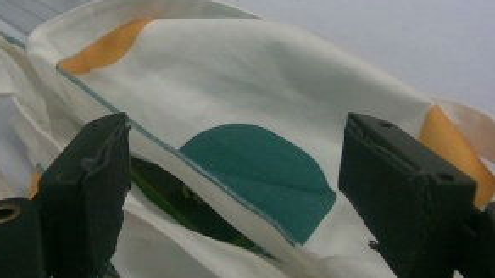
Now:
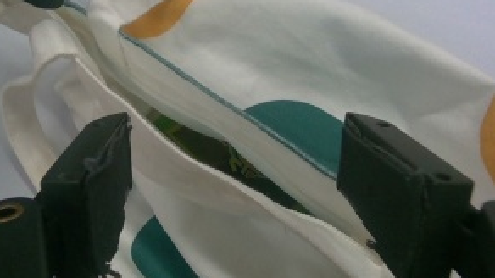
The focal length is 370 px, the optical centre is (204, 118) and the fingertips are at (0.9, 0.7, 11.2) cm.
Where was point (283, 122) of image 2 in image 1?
[233, 146]
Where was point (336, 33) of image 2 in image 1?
[280, 56]
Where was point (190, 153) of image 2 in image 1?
[143, 179]
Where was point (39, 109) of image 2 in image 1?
out of view
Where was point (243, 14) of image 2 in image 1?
[191, 40]
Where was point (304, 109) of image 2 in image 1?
[254, 132]
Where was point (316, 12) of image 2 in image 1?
[259, 37]
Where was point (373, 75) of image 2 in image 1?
[318, 97]
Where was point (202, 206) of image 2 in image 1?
[148, 240]
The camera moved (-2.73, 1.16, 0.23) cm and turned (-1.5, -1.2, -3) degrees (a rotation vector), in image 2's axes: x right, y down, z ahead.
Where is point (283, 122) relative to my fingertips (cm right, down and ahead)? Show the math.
In image 1: (233, 146)
Lens distortion: small
Without the rotation = (233, 146) rotated by (1.5, 1.2, 3) degrees = (239, 138)
Disparity in x = 239 - 283 = -44 px
Pixels from centre = 239 - 204 = 35 px
Depth = (focal length * move right - pixels from centre * move ahead) / disparity = (370 * (-2.73) - 35 * 0.23) / (-44) = (-1010.1 - 8.05) / (-44) = -1018.15 / (-44) = 23.1 cm
Right of the camera = (x - centre x) * depth / focal length = (283 - 204) * 23.1 / 370 = 4.9 cm
Down from the camera = (y - centre y) * depth / focal length = (122 - 118) * 23.1 / 370 = 0.2 cm
From the fingertips = (right, down, depth) - fingertips = (4.9, 0.2, 23.1) - (0.9, 0.7, 11.2) = (4.0, -0.5, 11.9) cm
Would closing now pinch that exact spot? no
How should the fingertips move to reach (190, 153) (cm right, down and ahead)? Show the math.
In image 1: (143, 179)
Lens distortion: small
Without the rotation = (143, 179) rotated by (1.5, 1.2, 3) degrees = (148, 166)
Disparity in x = 148 - 190 = -42 px
Pixels from centre = 148 - 204 = -56 px
Depth = (focal length * move right - pixels from centre * move ahead) / disparity = (370 * (-2.73) - (-56) * 0.23) / (-42) = (-1010.1 - (-12.88)) / (-42) = -997.22 / (-42) = 23.7 cm
Right of the camera = (x - centre x) * depth / focal length = (190 - 204) * 23.7 / 370 = -0.9 cm
Down from the camera = (y - centre y) * depth / focal length = (153 - 118) * 23.7 / 370 = 2.2 cm
From the fingertips = (right, down, depth) - fingertips = (-0.9, 2.2, 23.7) - (0.9, 0.7, 11.2) = (-1.8, 1.5, 12.5) cm
Would closing now pinch that exact spot? no
